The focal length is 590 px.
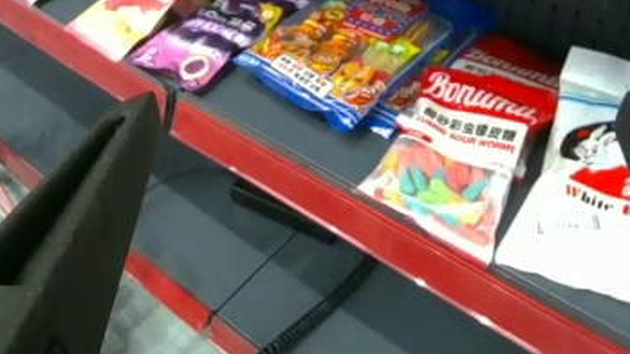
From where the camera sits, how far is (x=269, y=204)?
99.8 cm

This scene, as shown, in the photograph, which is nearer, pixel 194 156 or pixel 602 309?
pixel 602 309

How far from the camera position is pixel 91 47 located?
69.1 cm

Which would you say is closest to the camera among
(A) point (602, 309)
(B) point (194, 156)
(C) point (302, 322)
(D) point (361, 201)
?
(A) point (602, 309)

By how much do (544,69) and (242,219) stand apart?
586mm

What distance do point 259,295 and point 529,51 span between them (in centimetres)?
54.7

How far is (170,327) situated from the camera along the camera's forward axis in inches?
40.61

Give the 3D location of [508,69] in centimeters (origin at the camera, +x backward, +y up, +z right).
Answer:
(-60.3, 11.1, 20.2)

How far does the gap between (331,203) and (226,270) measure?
48.1 cm

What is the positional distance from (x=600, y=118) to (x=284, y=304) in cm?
57.4

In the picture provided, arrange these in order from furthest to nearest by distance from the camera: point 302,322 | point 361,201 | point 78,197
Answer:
point 302,322 > point 361,201 > point 78,197

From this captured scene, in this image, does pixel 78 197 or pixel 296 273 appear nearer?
pixel 78 197

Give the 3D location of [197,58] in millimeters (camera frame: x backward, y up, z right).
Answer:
(-636, 127, -123)

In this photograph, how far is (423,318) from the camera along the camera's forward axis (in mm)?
897

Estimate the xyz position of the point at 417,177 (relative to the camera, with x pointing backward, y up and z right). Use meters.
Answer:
(-0.511, -0.001, 0.090)

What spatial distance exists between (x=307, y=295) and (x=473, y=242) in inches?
19.76

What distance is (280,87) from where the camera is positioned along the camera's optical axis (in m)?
0.586

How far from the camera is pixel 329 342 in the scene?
88.7cm

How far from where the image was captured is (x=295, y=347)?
886mm

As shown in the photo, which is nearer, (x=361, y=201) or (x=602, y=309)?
(x=602, y=309)

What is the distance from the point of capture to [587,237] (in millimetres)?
452

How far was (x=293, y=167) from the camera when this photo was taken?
554 mm

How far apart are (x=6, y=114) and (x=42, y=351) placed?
4.139ft
